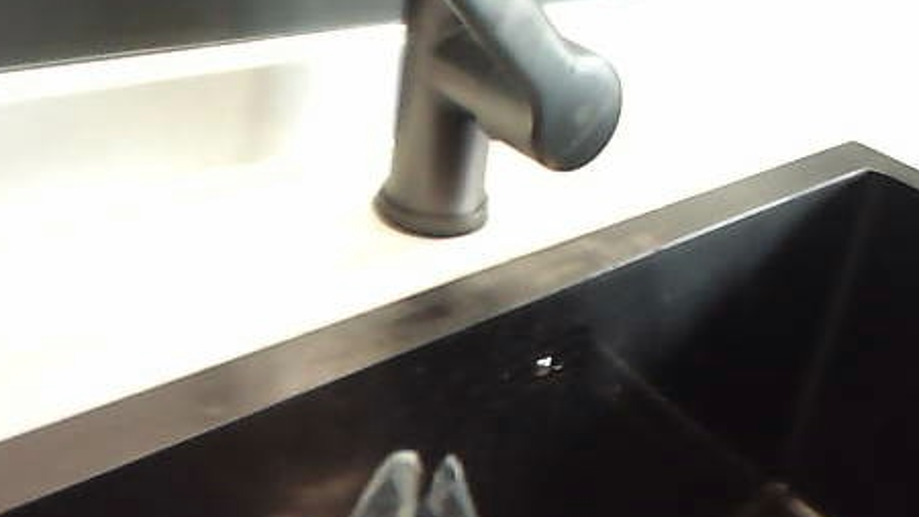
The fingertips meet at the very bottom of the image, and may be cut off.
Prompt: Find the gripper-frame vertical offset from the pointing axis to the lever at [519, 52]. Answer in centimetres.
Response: down 3.7 centimetres

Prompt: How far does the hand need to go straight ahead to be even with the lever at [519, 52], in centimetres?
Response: 19.1 centimetres

